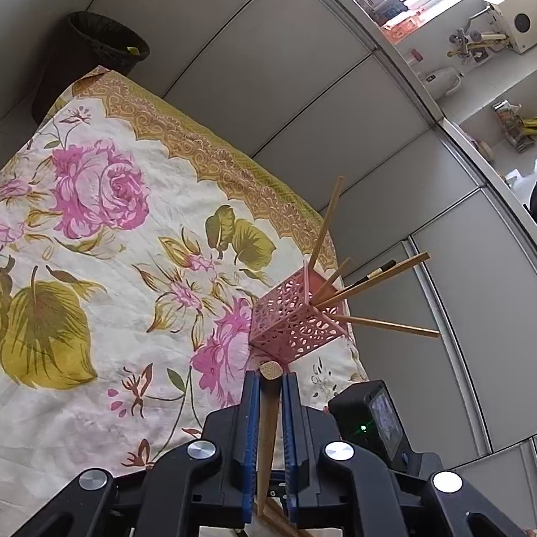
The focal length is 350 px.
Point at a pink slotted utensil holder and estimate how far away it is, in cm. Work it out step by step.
Position in the image: (290, 327)
Edges: (272, 289), (314, 349)
Size in pixels = sqrt((314 - 272)**2 + (349 - 289)**2) = 73 px
Actual size ~ 9.2 cm
Depth = focal length * actual size / size in pixels = 350 * 9.2 / 73 = 44.1 cm
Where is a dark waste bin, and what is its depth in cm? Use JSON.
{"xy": [90, 39], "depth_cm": 52.6}
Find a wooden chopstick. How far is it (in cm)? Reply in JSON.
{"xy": [337, 317], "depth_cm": 41.0}
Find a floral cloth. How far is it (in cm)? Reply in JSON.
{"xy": [83, 330], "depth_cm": 27.0}
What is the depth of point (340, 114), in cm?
108.9
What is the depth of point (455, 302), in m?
0.890
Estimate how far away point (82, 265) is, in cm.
29.9
